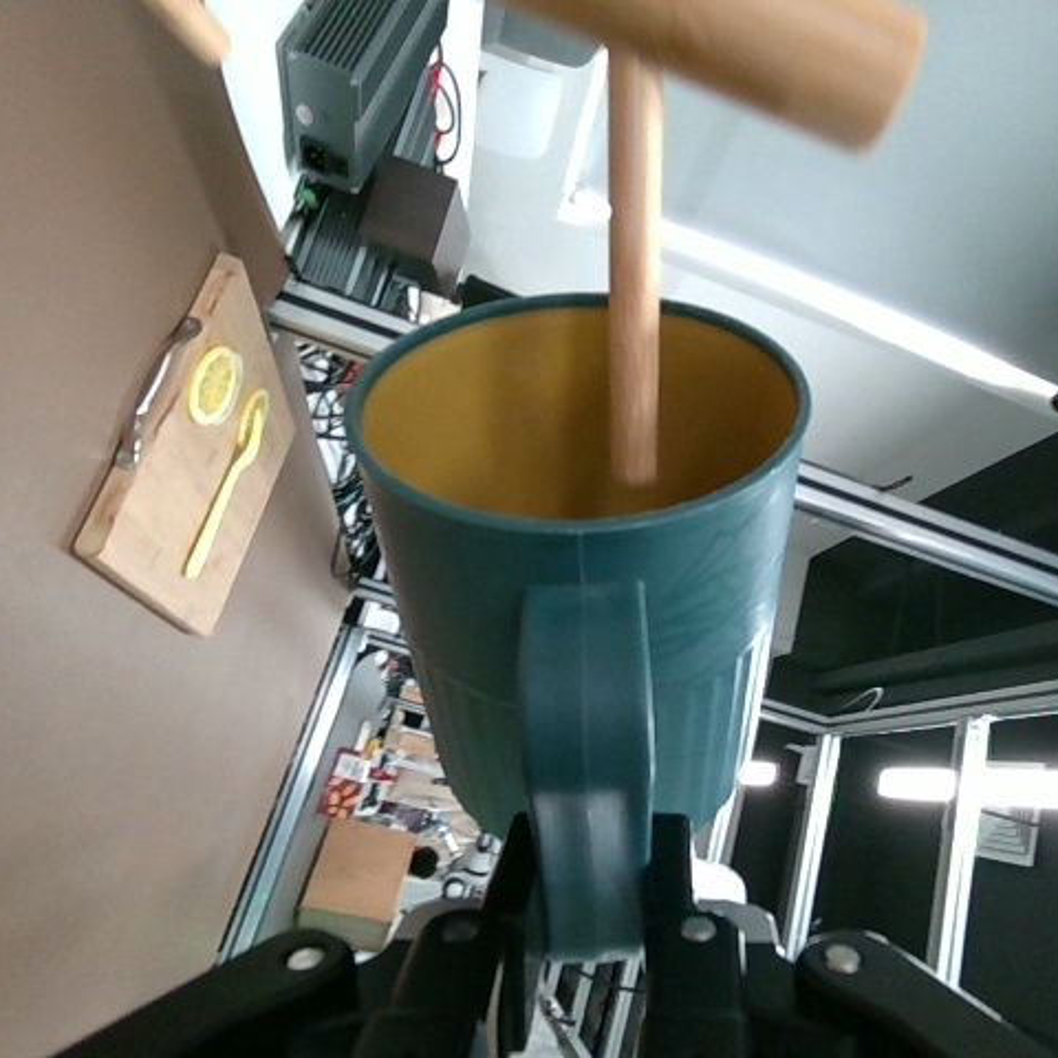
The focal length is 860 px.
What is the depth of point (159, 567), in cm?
65.5
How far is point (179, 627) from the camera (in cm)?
77.5
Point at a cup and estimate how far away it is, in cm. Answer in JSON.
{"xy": [580, 620], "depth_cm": 11.9}
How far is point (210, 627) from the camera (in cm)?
83.5
